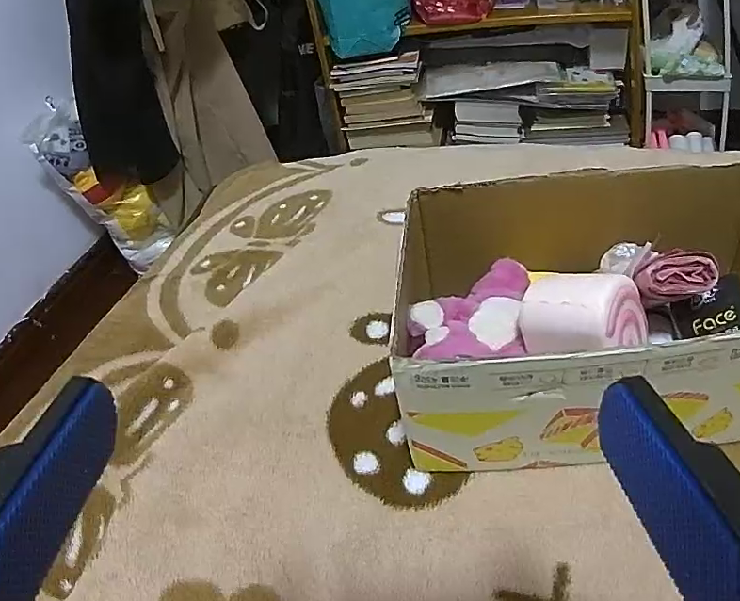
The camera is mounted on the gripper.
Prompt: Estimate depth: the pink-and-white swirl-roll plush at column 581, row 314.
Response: 10.5 inches

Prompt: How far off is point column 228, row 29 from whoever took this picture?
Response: 44.4 inches

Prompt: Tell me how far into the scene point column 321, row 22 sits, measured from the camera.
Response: 43.4 inches

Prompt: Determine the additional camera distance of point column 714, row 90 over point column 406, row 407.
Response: 30.3 inches

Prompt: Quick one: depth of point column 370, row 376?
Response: 15.9 inches

